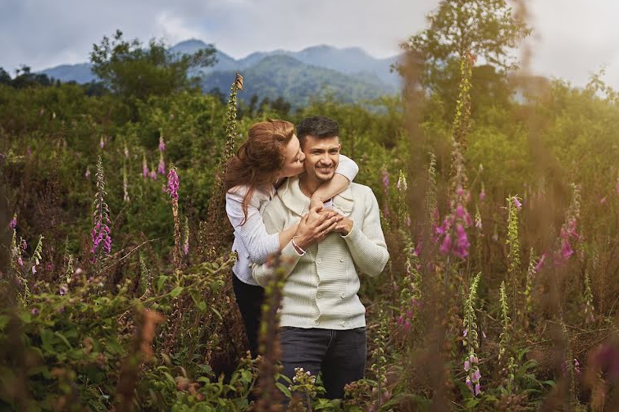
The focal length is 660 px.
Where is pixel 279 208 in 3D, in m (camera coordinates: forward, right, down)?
(3.12, -0.14, 0.01)

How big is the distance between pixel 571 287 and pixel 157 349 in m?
3.06

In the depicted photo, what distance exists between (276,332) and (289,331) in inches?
52.7

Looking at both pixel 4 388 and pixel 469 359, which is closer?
pixel 4 388

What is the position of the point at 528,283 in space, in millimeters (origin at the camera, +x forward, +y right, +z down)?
(3228, 1079, 384)

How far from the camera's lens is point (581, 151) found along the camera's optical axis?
10.2 meters

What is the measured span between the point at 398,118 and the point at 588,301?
17.4 m

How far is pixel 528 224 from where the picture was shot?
5.78 meters

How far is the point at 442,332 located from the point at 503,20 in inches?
1010

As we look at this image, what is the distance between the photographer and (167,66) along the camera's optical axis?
2490 cm

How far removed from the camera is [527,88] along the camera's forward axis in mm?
2254

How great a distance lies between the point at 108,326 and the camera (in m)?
2.00

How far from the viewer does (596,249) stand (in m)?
5.13

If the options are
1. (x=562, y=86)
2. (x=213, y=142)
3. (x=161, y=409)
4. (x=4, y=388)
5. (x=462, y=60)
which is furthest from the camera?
(x=562, y=86)

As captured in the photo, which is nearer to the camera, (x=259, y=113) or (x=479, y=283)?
(x=479, y=283)

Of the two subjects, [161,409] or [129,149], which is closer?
[161,409]

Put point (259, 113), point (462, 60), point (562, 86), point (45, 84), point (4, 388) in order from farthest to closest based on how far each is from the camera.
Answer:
point (45, 84) > point (562, 86) > point (259, 113) > point (462, 60) > point (4, 388)

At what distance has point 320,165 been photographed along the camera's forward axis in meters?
3.06

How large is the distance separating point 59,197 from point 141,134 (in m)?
4.73

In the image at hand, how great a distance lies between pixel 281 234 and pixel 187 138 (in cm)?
653

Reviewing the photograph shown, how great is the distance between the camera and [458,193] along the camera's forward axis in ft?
5.43

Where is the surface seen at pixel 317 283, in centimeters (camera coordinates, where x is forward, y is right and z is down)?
(294, 4, 35)

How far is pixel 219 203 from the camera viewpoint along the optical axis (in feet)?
10.4
